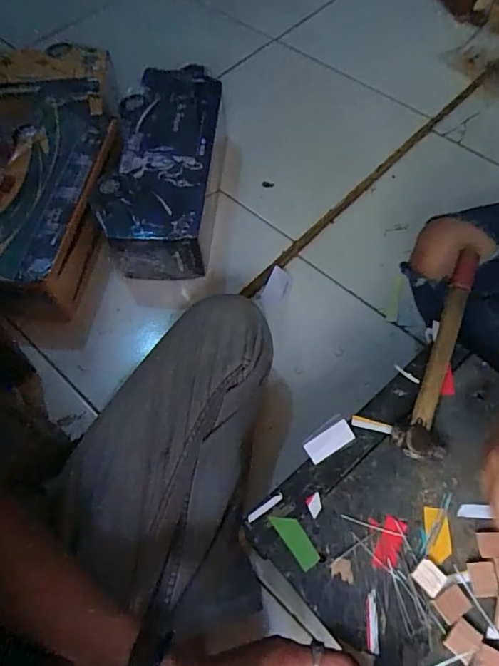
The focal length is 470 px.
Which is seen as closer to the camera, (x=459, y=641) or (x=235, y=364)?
(x=459, y=641)

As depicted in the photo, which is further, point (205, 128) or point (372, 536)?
point (205, 128)

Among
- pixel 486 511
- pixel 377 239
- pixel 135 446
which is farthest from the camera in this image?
pixel 377 239

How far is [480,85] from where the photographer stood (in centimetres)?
94.4

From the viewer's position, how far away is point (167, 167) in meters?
0.69

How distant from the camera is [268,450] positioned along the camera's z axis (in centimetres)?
59.1

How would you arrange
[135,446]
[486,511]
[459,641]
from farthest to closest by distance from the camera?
[135,446]
[486,511]
[459,641]

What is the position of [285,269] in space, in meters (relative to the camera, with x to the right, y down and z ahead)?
(0.058, -0.102, 0.754)

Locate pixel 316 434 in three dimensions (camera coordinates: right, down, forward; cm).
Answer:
(6.1, 9.3, 42.9)

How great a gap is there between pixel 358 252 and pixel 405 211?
0.12m

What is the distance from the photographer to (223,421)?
1.795ft

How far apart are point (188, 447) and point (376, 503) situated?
208mm

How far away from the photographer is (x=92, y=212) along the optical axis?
674mm

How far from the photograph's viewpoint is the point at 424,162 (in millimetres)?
856

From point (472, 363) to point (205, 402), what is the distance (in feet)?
0.93

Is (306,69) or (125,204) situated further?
(306,69)

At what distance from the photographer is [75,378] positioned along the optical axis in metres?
0.67

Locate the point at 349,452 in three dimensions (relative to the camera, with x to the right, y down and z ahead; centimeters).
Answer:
(9.1, 10.9, 42.7)

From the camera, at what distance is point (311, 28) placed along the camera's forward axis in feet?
3.87

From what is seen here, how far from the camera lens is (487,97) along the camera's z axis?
3.026ft

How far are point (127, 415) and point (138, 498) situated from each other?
3.65 inches

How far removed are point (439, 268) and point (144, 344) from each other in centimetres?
41.5

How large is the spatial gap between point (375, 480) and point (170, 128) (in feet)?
1.93
